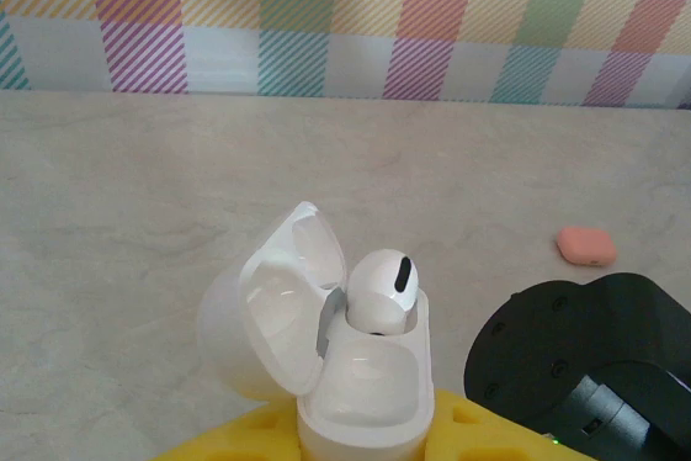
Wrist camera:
<question>Which way in the image should the lid be dragged so it ends up nearer the white earbud seen at (382, 282), right or left?</question>
<answer>Right</answer>
<question>Suppose the pink case seen at (581, 245) gets nudged to the left in the picture; would it end up more centred?</question>
<answer>Yes</answer>
<question>If a robot asked for the item further right, in the camera's view, chose wrongly, which did it take, the white earbud seen at (382, 282) or the lid?</question>
<answer>The lid</answer>
<question>Considering only the lid and the white earbud seen at (382, 282), is the white earbud seen at (382, 282) in the foreground or the background?</question>
<answer>The background</answer>
